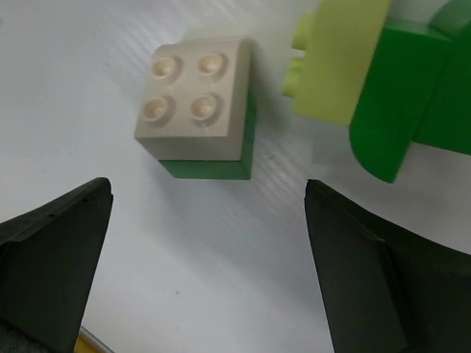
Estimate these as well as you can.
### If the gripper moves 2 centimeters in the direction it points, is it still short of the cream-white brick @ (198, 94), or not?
No

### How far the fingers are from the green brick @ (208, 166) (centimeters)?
The green brick @ (208, 166) lies roughly 2.2 centimeters from the fingertips.

